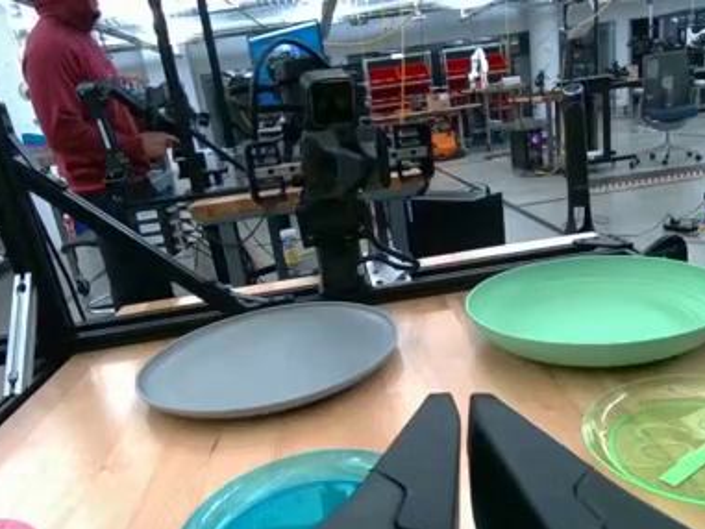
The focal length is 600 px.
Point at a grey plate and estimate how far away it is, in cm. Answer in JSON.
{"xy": [280, 357], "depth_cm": 61.5}
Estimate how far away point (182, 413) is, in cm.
50.2
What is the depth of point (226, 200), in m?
1.908
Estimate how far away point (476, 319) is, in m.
0.555
